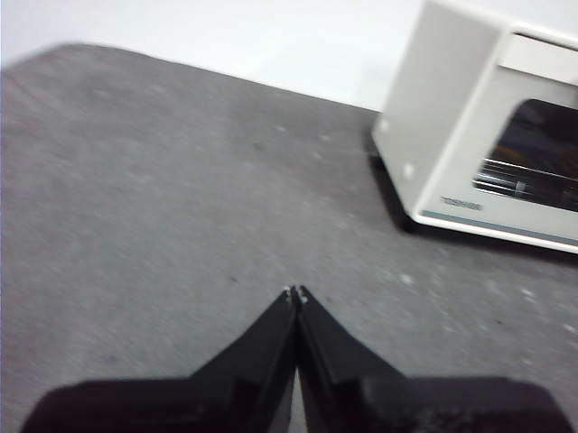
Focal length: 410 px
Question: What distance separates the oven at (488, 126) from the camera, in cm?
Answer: ~34.0 cm.

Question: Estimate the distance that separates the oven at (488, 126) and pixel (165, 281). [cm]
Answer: ~28.2 cm.

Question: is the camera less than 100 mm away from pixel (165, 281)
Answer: Nope.

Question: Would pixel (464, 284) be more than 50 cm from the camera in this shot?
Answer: Nope.

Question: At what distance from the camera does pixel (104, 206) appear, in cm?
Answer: ~34.1 cm.

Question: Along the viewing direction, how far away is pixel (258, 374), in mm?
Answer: ~79 mm.

